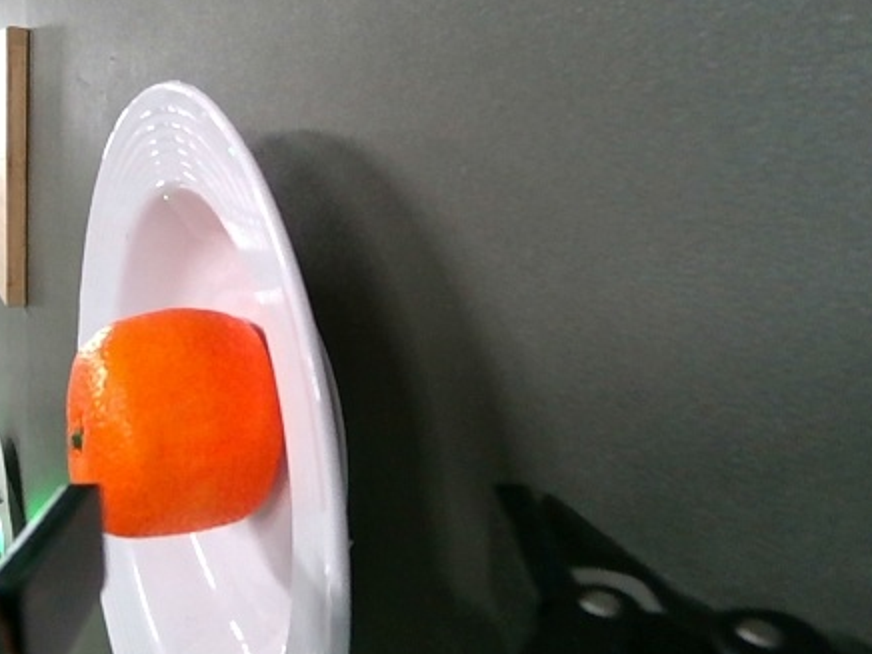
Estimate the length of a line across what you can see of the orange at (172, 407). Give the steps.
Physical size ≈ 6.3 cm
Opposite edges: (163, 311), (185, 532)
Apparent size = sqrt((185 - 163)^2 + (532 - 311)^2) = 222 px
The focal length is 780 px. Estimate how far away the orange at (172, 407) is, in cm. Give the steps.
Depth = focal length * physical size / apparent size = 780 * 6.3 / 222 = 22.1 cm
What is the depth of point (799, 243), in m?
0.11
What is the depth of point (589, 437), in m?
0.14
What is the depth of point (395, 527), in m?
0.19
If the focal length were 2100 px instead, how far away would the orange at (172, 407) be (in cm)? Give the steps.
Depth = focal length * physical size / apparent size = 2100 * 6.3 / 222 = 59.6 cm
